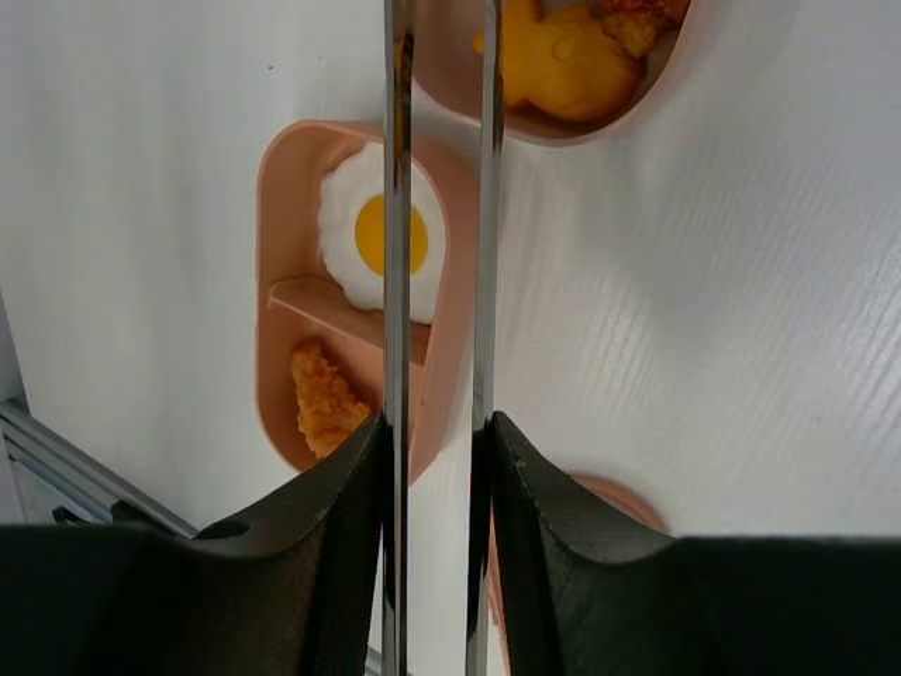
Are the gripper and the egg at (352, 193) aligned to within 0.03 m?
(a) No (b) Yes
a
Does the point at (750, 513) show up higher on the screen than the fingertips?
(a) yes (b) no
b
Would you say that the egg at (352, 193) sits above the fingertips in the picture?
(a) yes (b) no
a
